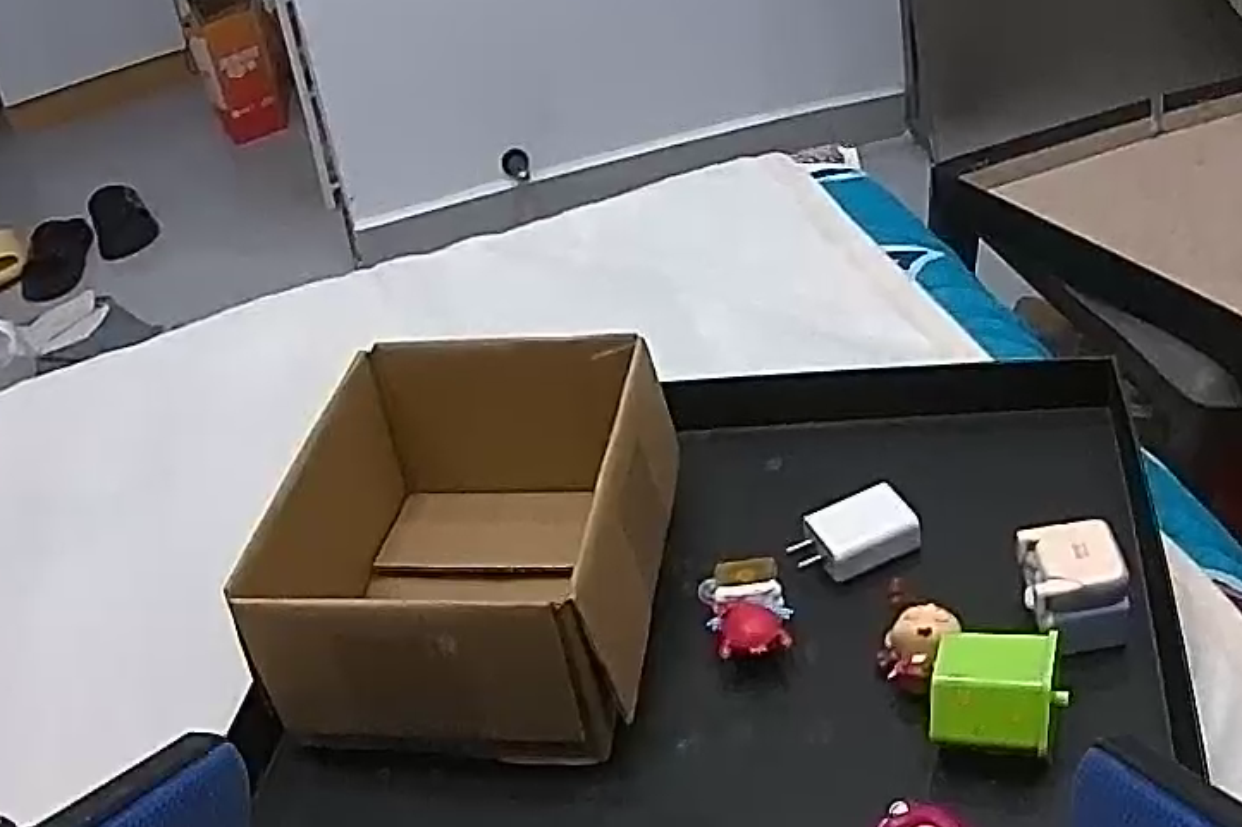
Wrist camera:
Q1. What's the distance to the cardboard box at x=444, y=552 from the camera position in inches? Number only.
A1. 26.1

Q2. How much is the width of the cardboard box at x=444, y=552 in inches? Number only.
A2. 7.2

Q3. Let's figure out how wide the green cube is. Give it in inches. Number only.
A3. 2.2

